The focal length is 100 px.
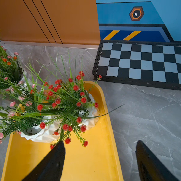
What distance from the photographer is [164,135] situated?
0.259 m

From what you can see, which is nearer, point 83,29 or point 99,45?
point 99,45

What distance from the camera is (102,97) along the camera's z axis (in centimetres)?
26.5

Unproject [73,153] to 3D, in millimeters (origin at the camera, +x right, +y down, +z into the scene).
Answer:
(-45, 160, 287)

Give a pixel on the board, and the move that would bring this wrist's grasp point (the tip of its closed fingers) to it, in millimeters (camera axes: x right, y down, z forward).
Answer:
(145, 63), offset (173, -135, 224)

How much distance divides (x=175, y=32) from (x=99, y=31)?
0.284 meters

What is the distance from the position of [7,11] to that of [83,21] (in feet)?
1.071

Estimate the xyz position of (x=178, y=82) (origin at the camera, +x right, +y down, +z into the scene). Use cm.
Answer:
(25.6, -2.2, 27.1)

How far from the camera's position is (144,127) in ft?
0.914

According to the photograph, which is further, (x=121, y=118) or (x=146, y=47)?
(x=146, y=47)

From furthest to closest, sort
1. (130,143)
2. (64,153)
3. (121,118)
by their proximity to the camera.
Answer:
1. (121,118)
2. (130,143)
3. (64,153)

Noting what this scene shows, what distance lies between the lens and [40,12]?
1.362ft

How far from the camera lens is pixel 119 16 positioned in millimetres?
343

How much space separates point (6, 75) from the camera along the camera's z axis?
0.291 meters

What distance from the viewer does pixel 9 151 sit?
0.260 meters

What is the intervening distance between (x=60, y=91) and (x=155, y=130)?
0.881ft

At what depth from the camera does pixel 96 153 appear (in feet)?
0.898

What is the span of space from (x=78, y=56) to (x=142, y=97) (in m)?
0.301
